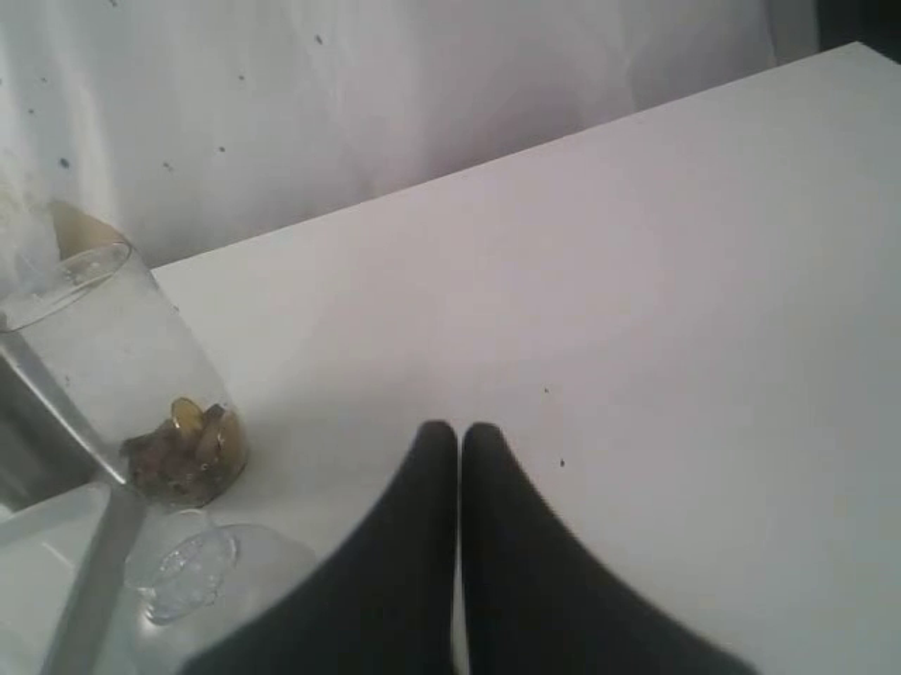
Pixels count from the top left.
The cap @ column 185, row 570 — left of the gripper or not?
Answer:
yep
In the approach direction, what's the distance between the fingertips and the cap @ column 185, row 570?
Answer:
8.3 inches forward.
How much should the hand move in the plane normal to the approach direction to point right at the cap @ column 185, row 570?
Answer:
5.7 inches left, 7.7 inches down.
